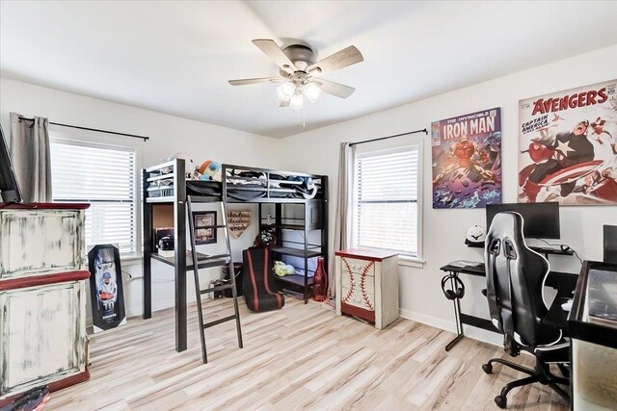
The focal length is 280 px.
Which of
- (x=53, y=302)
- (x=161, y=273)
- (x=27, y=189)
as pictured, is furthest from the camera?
(x=161, y=273)

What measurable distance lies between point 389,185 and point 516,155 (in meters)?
1.39

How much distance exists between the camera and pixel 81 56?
2324 mm

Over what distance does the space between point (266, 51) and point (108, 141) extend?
2621 millimetres

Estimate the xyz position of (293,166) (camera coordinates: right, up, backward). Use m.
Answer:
(-0.26, 0.69, -4.89)

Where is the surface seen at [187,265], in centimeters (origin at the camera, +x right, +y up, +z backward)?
(-118, -59, -275)

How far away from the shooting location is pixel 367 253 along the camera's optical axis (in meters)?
3.47

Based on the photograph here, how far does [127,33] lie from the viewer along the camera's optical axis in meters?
2.02

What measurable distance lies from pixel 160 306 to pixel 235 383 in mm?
2098

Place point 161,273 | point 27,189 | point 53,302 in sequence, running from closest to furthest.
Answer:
1. point 53,302
2. point 27,189
3. point 161,273

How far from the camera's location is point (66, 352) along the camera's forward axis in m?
2.13

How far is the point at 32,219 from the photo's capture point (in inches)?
80.9

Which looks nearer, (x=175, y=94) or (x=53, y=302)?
(x=53, y=302)

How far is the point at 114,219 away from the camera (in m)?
3.46

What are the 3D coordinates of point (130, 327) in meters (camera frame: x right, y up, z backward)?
(-2.03, -1.40, -3.20)

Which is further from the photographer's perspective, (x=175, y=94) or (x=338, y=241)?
(x=338, y=241)

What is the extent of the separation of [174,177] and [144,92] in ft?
3.64

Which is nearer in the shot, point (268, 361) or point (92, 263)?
point (268, 361)

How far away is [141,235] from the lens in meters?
3.61

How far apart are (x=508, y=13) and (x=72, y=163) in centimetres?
422

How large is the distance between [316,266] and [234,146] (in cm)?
233

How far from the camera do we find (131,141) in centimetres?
352

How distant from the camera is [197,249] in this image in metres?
4.13
